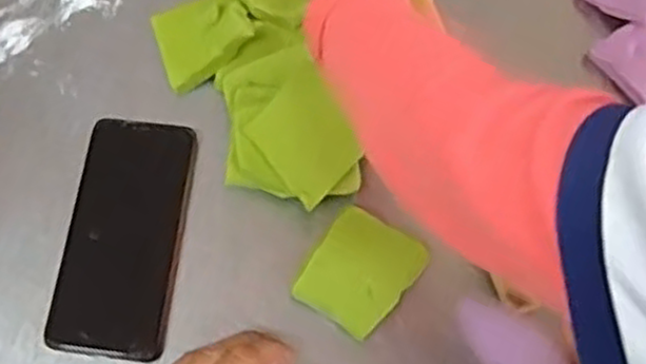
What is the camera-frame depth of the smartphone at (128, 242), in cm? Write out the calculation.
Edge pixels: (141, 122), (101, 355)
Real span across the line of sight ≈ 15.6 cm
Span in pixels = √((141 - 101)² + (355 - 122)²) = 236 px
Focal length ≈ 780 px
Depth = focal length × real span / span in pixels = 780 × 15.6 / 236 = 51.6 cm
